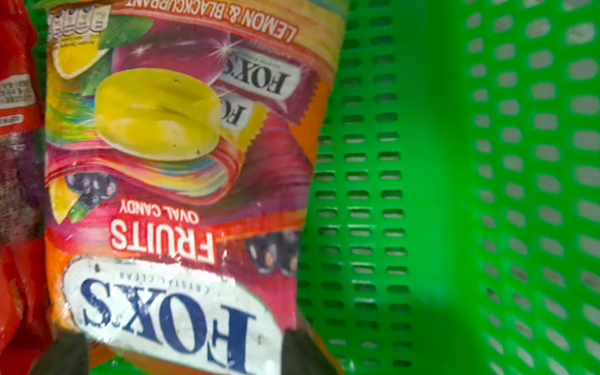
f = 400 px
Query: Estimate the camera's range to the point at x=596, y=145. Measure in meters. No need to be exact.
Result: 0.11 meters.
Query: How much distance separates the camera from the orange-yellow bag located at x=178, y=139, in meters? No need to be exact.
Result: 0.13 meters.
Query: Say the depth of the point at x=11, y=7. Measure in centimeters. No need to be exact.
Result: 13 centimeters.
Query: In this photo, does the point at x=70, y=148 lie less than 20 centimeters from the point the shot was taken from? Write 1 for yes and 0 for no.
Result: 1
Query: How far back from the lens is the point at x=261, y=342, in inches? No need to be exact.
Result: 5 inches.
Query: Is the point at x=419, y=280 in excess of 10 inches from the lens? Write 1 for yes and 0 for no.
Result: 0
